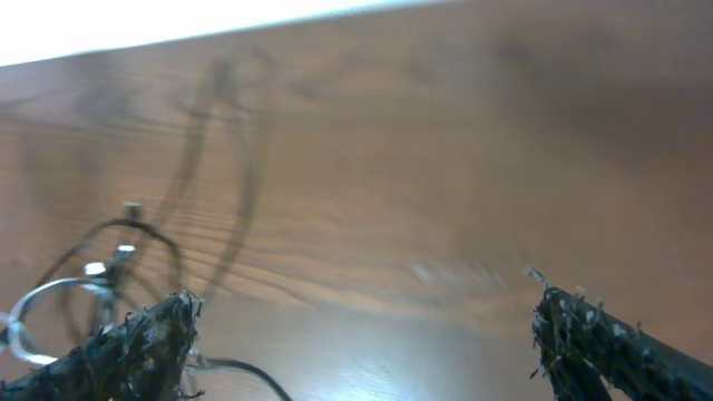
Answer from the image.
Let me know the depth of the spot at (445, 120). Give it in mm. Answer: 365 mm
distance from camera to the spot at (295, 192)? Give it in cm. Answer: 40.5 cm
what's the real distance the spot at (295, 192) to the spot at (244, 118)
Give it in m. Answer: 0.127 m
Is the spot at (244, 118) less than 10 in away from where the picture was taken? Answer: no
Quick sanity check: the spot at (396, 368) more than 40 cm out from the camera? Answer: no
